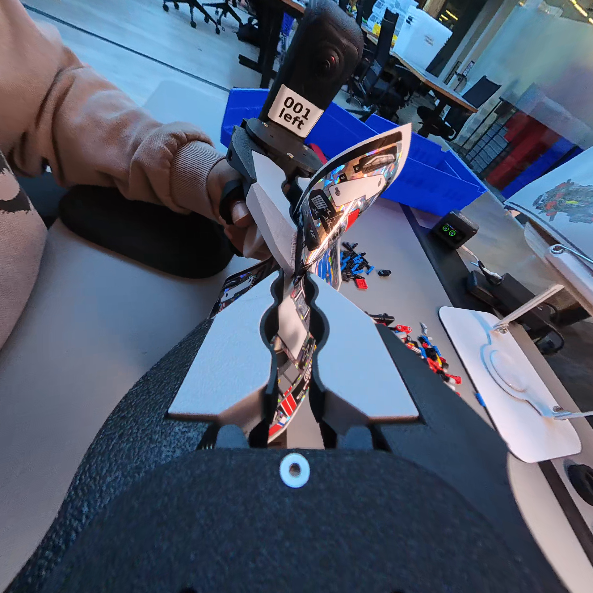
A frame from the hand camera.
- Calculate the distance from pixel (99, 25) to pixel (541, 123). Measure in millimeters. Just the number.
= 5539
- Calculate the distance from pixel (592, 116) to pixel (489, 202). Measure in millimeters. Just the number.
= 1315
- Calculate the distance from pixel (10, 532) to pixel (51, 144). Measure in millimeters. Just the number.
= 317
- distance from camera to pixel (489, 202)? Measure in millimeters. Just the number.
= 3723
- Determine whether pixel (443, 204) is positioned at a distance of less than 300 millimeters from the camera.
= nope
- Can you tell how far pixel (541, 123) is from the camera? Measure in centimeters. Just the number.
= 364.0
